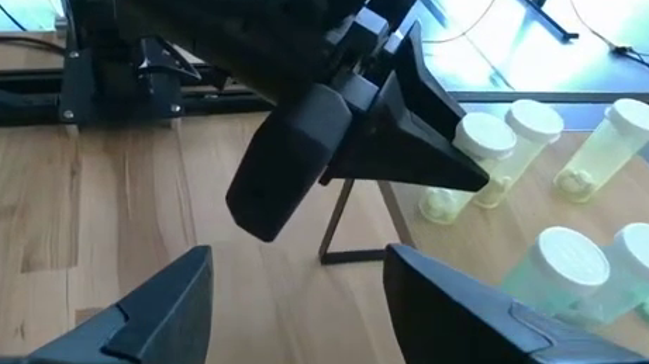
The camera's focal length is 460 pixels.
[request] In this photo, is the gripper on the right or the left side of the small yellow bottle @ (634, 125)?
[reply] Left
[request] In the photo, is the white cap @ (532, 120) right or left of the small yellow bottle?
[reply] Left
